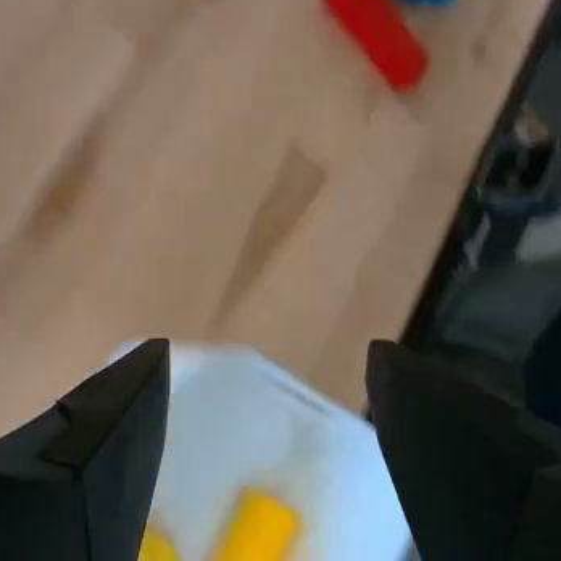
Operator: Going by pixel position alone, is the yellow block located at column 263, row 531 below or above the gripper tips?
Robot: Below
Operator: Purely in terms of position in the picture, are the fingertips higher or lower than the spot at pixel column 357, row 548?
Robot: Higher
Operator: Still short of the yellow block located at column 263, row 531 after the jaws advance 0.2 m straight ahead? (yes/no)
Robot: No
